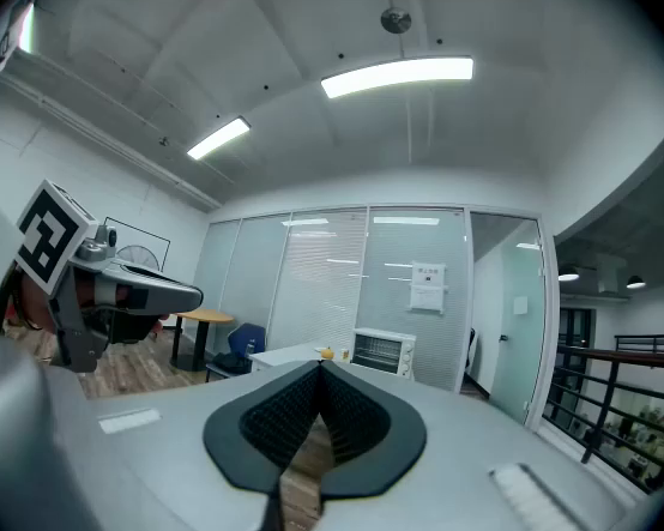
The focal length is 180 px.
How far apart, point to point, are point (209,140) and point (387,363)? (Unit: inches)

around 119.2 in

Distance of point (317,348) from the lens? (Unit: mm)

around 1507 mm

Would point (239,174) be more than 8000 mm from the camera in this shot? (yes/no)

no

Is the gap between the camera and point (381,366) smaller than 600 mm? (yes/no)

no

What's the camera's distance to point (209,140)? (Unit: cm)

around 175.6 cm

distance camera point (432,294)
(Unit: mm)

around 1586 mm

